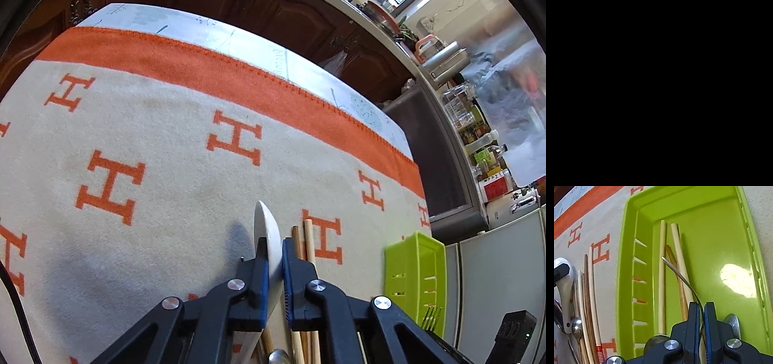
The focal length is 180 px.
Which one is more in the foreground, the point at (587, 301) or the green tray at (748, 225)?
the green tray at (748, 225)
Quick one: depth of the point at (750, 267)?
It's about 144 millimetres away.
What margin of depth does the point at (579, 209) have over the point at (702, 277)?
It's 203 millimetres deeper.
